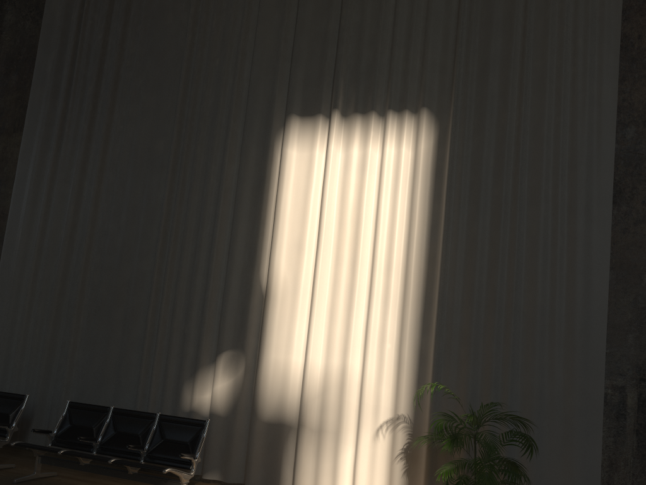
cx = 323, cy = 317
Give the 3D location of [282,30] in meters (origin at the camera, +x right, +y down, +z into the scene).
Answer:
(-0.50, -3.53, 6.82)

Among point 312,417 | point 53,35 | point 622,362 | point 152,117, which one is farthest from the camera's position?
point 53,35

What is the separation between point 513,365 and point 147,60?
6.09m

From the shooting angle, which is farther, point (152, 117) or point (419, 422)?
point (152, 117)

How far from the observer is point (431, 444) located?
514cm

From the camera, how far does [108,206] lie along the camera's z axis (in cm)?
737

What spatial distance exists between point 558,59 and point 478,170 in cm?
139

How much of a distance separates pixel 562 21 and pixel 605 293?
291cm

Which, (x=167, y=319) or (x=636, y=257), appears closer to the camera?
(x=636, y=257)

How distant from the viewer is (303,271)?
6.35 metres

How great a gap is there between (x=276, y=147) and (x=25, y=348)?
431 centimetres

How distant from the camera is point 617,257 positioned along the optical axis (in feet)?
18.1

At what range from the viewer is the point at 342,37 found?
6.52 metres

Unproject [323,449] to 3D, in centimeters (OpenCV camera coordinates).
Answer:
(1, 143, 601)

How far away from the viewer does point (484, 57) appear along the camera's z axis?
6.02 meters

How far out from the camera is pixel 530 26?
5.91 m

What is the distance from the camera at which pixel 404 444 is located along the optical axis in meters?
5.75

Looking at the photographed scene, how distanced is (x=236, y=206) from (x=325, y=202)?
44.7 inches

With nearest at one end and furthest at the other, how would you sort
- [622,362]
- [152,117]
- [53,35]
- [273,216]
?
[622,362]
[273,216]
[152,117]
[53,35]

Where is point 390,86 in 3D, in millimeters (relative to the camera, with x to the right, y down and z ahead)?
(769, -2615, 6290)

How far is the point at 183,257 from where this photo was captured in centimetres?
686

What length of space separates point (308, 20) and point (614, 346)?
5.12 m

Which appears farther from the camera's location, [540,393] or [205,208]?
[205,208]
